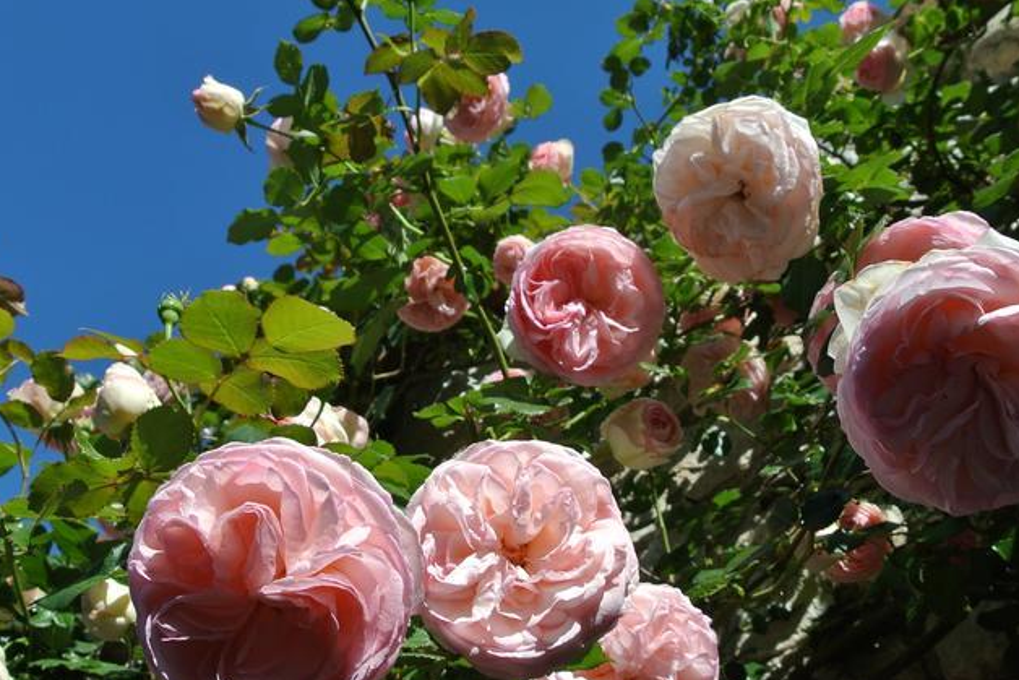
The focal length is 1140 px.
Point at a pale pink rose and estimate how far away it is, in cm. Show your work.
Pixel: (273, 585)
Edge pixels: (137, 534), (406, 630)
Apparent size = sqrt((406 - 137)**2 + (630 - 534)**2) = 286 px
Physical size ~ 10.0 cm
Depth = focal length * physical size / apparent size = 1140 * 10.0 / 286 = 39.9 cm
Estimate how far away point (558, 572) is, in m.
0.445
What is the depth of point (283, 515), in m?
0.403
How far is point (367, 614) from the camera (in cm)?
39.5
